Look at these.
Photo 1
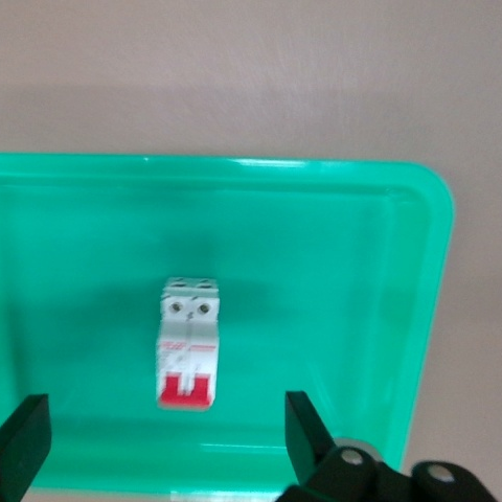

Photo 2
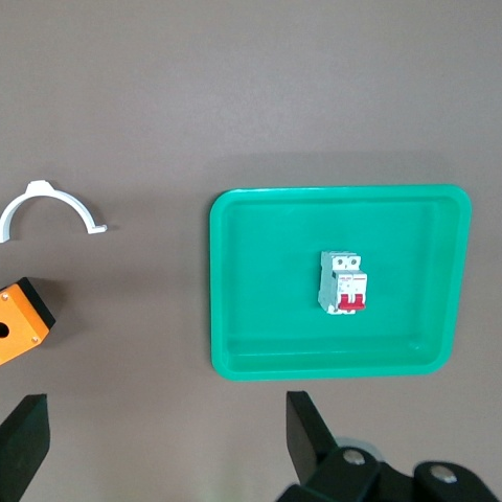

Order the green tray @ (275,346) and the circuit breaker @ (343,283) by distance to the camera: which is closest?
The circuit breaker is closest.
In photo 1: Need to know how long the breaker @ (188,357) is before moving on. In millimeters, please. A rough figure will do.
Looks like 88 mm.
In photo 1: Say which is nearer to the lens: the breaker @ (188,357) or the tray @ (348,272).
That's the breaker.
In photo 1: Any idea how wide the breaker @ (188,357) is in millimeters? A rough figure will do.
Looks like 36 mm.
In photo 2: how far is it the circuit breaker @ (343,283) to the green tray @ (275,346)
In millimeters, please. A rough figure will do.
Close to 145 mm.
